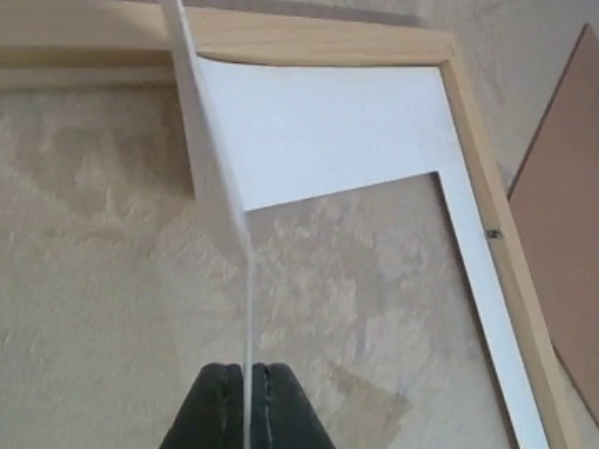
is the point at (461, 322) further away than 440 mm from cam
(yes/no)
no
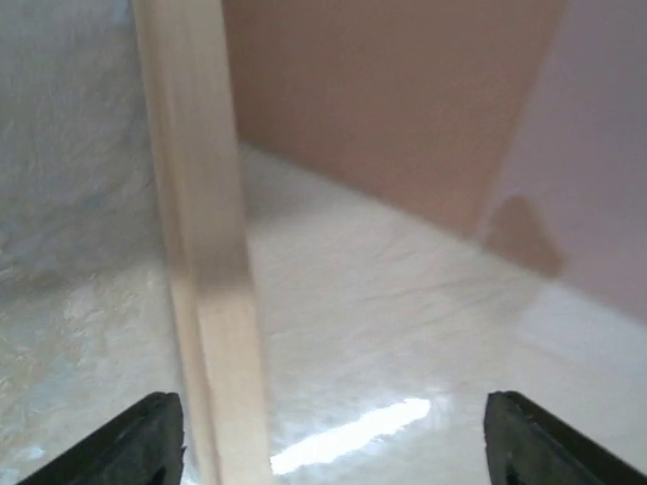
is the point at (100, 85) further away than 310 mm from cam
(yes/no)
no
